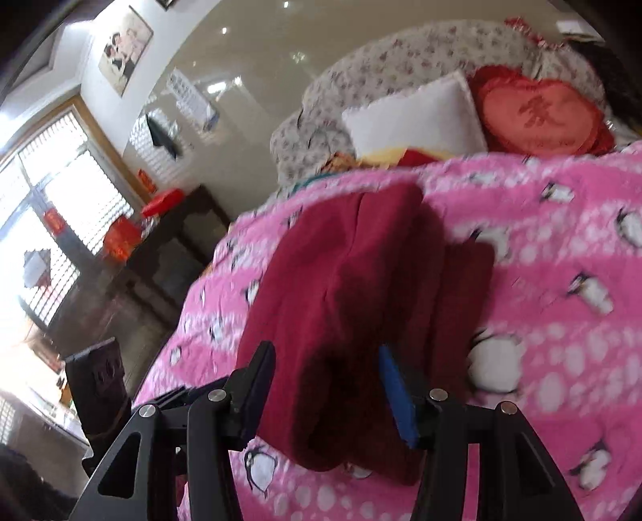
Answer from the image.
* **the surface at (387, 170) distance from lens (mm):** 416
* **spatial distance the surface at (171, 356) to the surface at (254, 369) (mm):** 402
* **range to the surface at (191, 142) (mm):** 1337
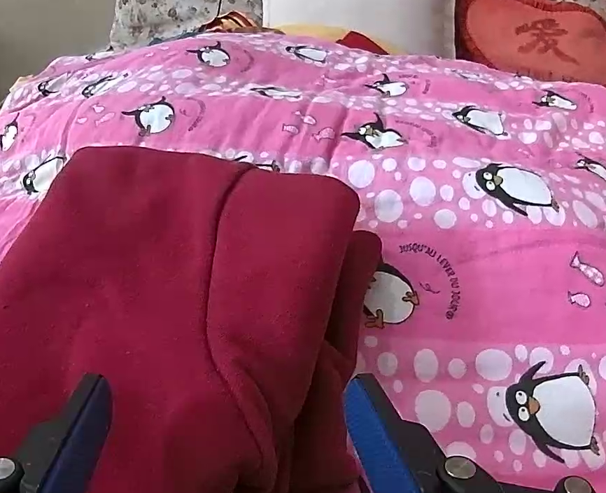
* **the surface at (158, 483) distance from lens (mm):** 108
* **spatial distance the surface at (117, 263) to the surface at (69, 120) (mm):** 244
* **range to the surface at (313, 311) (mm):** 160
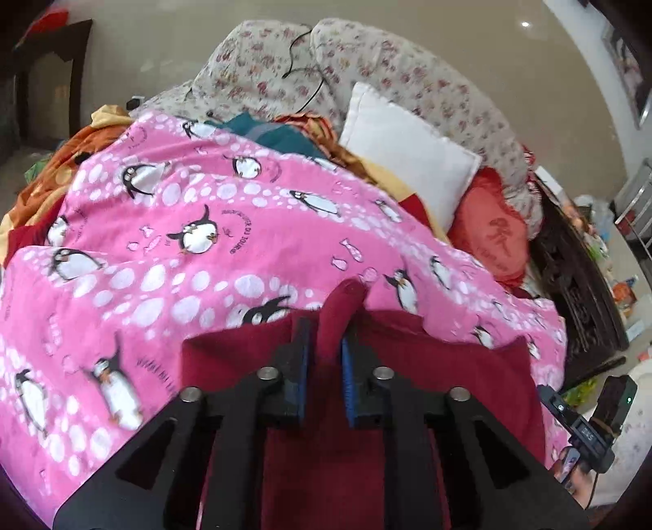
* **the surface at (217, 136) distance from lens (mm):** 290
* **spatial distance the surface at (232, 395) to the surface at (243, 207) (mm):** 169
* **range to the surface at (269, 297) (mm):** 161
